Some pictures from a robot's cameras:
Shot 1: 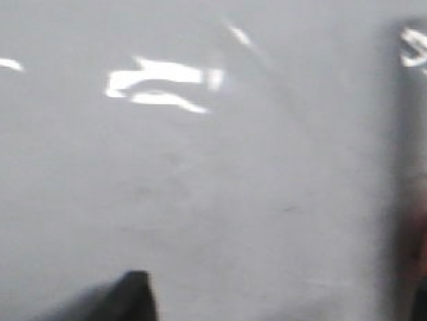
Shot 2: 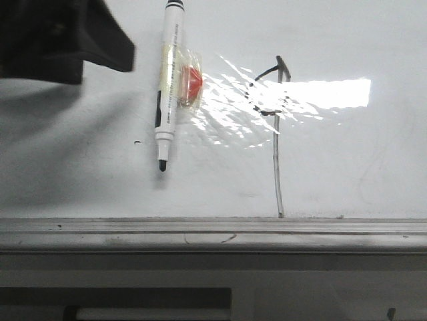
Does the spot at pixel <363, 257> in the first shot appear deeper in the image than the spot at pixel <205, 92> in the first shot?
Yes.
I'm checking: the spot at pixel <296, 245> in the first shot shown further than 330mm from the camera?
No.
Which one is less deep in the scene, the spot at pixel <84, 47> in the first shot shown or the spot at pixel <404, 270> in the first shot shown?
It's the spot at pixel <84, 47> in the first shot shown.
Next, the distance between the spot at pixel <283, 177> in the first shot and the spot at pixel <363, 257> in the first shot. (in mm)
I get 30mm.
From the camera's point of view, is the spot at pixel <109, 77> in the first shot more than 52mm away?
Yes.
